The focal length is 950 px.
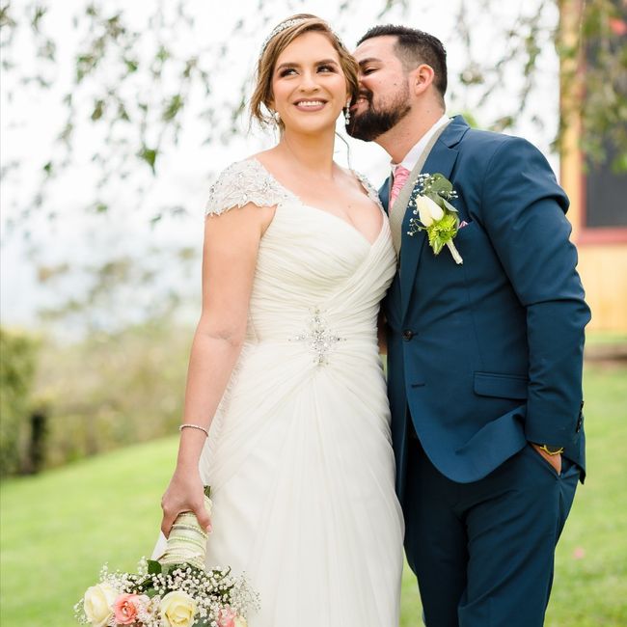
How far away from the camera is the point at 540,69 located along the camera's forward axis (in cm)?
541

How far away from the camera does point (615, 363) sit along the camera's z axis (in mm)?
10516

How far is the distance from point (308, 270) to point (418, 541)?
94 centimetres

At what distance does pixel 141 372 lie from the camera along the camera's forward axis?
1284 cm

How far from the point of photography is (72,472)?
420 inches

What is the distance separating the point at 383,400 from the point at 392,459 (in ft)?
0.61

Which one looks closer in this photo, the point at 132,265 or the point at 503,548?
the point at 503,548

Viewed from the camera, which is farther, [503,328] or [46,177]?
[46,177]

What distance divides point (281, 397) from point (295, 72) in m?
1.00

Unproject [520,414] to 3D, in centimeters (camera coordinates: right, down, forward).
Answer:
(59, 29, 271)

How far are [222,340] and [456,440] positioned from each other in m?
0.75

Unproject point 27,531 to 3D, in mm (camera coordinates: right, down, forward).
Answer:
(-2410, 1833, 8016)

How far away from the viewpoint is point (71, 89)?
15.6 feet

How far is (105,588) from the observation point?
2.34 m

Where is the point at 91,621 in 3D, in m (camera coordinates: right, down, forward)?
(-0.54, 0.75, 2.32)

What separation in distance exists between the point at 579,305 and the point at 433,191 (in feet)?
1.72

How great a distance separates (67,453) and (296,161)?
960cm

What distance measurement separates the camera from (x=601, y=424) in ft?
27.9

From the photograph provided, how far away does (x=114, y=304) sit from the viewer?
13820mm

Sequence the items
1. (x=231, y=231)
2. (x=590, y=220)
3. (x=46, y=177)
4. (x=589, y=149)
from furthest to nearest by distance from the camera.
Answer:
1. (x=590, y=220)
2. (x=589, y=149)
3. (x=46, y=177)
4. (x=231, y=231)

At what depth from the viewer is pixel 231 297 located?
276cm

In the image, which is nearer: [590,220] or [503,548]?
[503,548]

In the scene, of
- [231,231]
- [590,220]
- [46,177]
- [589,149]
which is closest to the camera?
[231,231]
